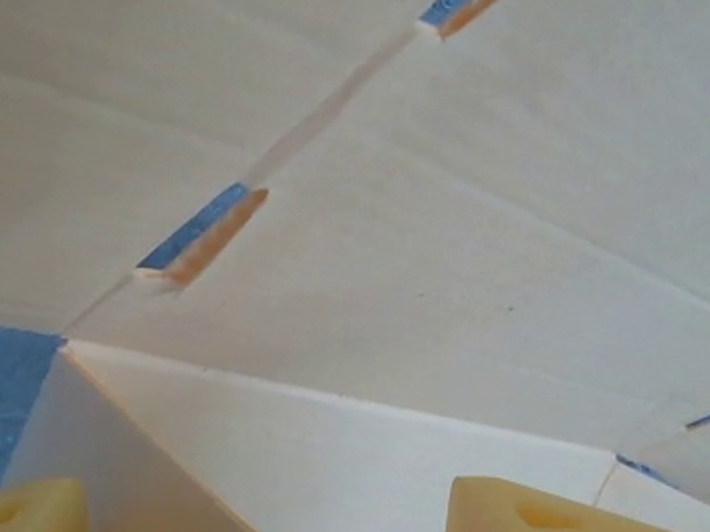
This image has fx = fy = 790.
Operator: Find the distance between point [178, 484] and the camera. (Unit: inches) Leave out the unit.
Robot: 3.3
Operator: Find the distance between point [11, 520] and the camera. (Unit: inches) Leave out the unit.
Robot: 3.0
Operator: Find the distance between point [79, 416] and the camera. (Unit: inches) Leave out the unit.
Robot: 3.8
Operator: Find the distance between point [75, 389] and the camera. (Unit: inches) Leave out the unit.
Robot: 3.9
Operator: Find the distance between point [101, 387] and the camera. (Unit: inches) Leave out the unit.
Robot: 3.8
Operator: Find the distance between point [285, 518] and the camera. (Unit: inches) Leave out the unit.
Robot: 5.6
